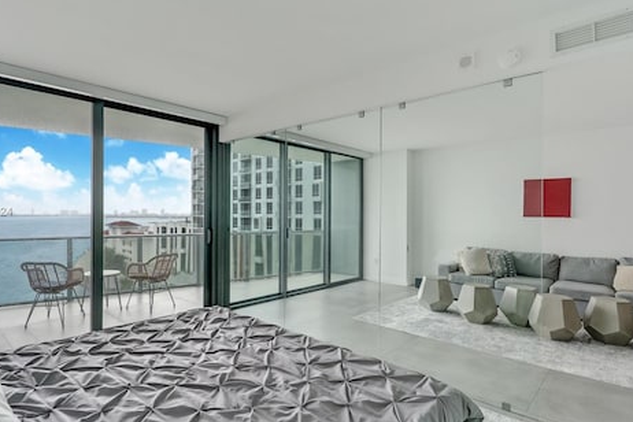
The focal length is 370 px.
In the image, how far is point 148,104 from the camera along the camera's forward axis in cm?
404

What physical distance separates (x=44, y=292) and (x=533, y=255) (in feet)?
16.1

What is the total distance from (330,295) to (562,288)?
253 centimetres

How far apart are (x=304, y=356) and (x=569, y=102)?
12.0 ft

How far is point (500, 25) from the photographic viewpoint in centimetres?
277

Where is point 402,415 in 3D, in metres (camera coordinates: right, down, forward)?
(0.32, 0.78, 1.46)

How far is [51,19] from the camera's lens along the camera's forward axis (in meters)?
2.37

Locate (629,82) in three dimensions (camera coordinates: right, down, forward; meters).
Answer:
(2.60, -1.08, 3.46)

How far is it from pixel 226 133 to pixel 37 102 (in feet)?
7.11

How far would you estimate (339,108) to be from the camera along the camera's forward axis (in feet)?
12.4

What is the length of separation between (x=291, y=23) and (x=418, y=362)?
118 inches

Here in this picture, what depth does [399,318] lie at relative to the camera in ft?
12.3

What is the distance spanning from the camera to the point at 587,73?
3097mm

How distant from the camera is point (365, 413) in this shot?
1478 mm

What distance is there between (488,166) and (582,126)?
252 centimetres

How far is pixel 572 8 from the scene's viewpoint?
2593mm

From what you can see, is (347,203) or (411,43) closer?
(411,43)

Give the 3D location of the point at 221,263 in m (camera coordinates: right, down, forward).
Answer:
(-1.31, 0.72, 4.94)

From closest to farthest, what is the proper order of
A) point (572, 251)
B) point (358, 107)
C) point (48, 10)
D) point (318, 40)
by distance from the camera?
point (48, 10) → point (318, 40) → point (358, 107) → point (572, 251)

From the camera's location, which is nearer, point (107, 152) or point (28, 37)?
point (28, 37)

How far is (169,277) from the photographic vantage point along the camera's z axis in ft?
16.7

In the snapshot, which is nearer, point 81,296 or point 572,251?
point 81,296

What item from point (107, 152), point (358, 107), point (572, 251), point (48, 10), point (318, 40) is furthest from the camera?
point (572, 251)
